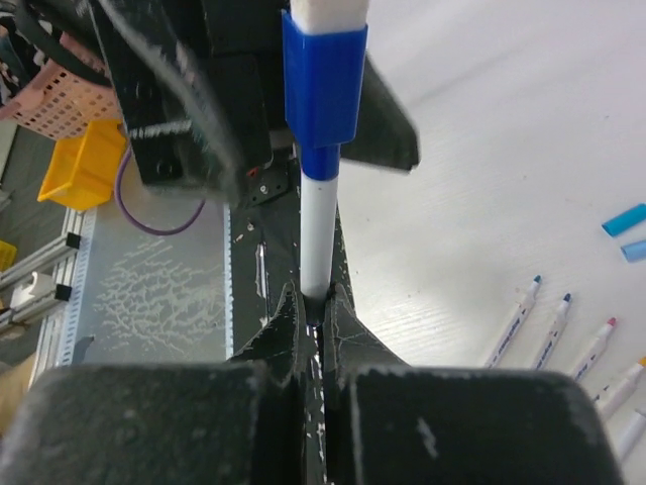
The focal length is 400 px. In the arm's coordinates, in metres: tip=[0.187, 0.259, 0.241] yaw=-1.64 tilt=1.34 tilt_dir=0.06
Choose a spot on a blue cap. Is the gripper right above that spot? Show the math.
Blue cap: at (633, 216)
Spot straight below the gripper: (456, 359)
Error right in the picture: about 0.148 m
Error up in the picture: about 0.094 m
Picture right, in the arm's axes = (cos(yaw), sin(yaw)) = (cos(-1.64), sin(-1.64)) = (-0.069, -0.998)
Picture up, in the arm's axes = (-sin(yaw), cos(yaw)) = (0.998, -0.069)
Move = error right * picture right + error up * picture up = 0.148 * (-0.069, -0.998) + 0.094 * (0.998, -0.069) = (0.084, -0.154) m
Goal = tip + move = (0.187, 0.259) + (0.084, -0.154) = (0.271, 0.105) m
Distance to move = sqrt(0.084^2 + (-0.154)^2) = 0.175 m
Lined up (within 0.02 m)? 0.175 >= 0.02, so no
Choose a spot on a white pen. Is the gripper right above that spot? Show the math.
White pen: at (523, 307)
Spot straight below the gripper: (456, 359)
Error right in the picture: about 0.060 m
Error up in the picture: about 0.035 m
Picture right, in the arm's axes = (cos(yaw), sin(yaw)) = (cos(-1.64), sin(-1.64)) = (-0.069, -0.998)
Picture up, in the arm's axes = (-sin(yaw), cos(yaw)) = (0.998, -0.069)
Move = error right * picture right + error up * picture up = 0.060 * (-0.069, -0.998) + 0.035 * (0.998, -0.069) = (0.031, -0.062) m
Goal = tip + move = (0.187, 0.259) + (0.031, -0.062) = (0.218, 0.197) m
Distance to move = sqrt(0.031^2 + (-0.062)^2) = 0.069 m
Lined up (within 0.02 m)? 0.069 >= 0.02, so no
